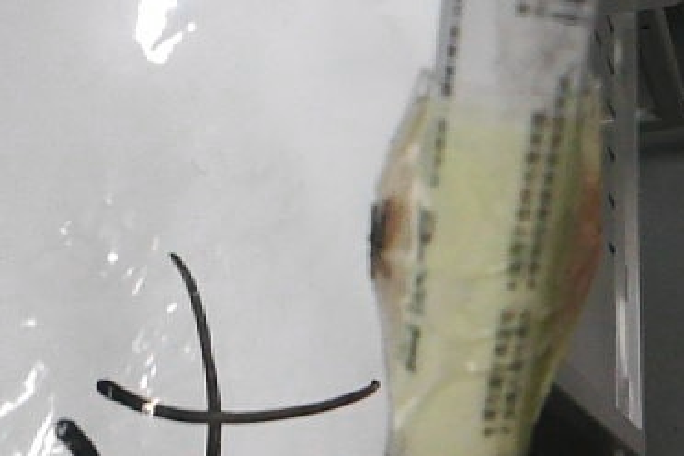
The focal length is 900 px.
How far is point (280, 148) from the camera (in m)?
0.272
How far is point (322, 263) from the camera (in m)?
0.264
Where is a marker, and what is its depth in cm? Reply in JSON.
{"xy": [488, 193], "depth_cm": 8.9}
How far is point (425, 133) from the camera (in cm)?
8.9
